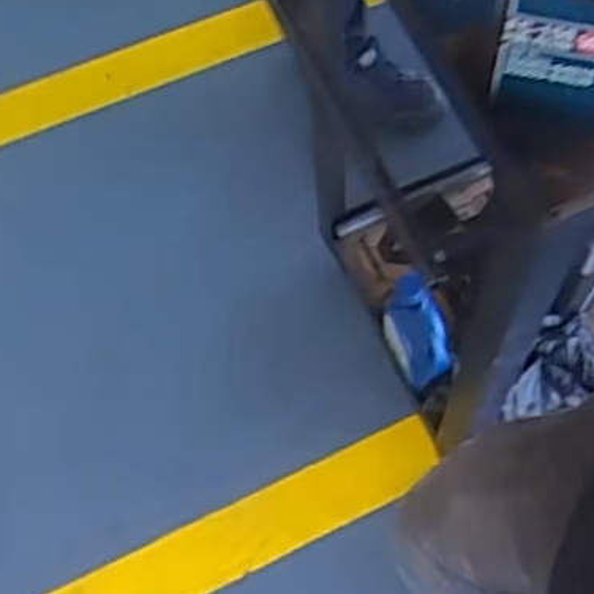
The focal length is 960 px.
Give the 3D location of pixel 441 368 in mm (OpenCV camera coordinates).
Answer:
(206, 101, 1351)

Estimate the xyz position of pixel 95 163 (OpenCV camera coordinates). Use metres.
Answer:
(-0.343, -0.232, 1.712)

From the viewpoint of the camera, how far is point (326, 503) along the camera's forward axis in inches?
57.98

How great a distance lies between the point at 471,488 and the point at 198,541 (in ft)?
2.458

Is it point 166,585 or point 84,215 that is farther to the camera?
point 84,215

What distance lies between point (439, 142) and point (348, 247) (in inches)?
9.03

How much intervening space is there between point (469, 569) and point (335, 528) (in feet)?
2.178

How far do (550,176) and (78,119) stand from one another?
115.3 cm

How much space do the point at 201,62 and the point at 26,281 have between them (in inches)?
19.12

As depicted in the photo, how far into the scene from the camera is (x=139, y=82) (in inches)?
67.65

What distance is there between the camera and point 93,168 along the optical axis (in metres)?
1.710

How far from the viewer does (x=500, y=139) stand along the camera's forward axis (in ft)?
2.446

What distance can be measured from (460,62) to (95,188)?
100.5 centimetres

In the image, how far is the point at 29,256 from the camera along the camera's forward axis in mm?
1689

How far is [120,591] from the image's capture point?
1442mm

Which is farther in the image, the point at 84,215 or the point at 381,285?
the point at 84,215

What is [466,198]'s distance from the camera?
5.054ft

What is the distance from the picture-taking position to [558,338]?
1388 millimetres

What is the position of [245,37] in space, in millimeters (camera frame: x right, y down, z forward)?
(-89, -465, 1735)

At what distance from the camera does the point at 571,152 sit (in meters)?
0.752
